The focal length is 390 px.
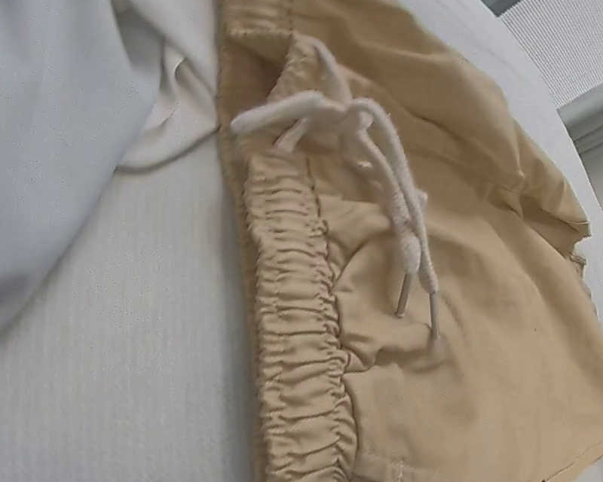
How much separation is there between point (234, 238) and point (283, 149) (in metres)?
0.04

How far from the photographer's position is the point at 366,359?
0.13 m

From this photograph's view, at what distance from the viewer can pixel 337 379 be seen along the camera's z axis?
4.53 inches

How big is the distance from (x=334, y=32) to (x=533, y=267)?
0.25m

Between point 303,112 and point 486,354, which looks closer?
point 303,112

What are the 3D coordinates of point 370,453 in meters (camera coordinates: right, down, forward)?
(0.020, 0.065, 0.107)

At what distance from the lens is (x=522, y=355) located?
232 mm

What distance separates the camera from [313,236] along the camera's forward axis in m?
0.14

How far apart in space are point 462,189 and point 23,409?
25.4 centimetres

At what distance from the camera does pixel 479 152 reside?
225mm

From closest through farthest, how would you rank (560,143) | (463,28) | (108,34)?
1. (108,34)
2. (463,28)
3. (560,143)

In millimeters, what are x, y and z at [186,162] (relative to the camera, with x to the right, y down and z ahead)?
(-41, -28, 137)

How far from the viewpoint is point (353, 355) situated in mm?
124

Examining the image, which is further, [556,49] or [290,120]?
[556,49]

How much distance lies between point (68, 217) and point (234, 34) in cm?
9.2

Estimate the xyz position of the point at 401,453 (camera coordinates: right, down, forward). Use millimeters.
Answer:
(33, 72, 117)

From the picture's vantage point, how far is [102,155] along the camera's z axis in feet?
0.36

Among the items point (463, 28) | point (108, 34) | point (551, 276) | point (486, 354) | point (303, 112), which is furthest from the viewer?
point (463, 28)

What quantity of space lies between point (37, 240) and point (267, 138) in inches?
3.25

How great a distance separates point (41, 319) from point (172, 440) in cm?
4.4

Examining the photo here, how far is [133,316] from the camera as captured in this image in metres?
0.10

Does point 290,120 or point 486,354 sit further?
point 486,354

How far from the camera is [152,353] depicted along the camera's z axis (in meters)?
0.10
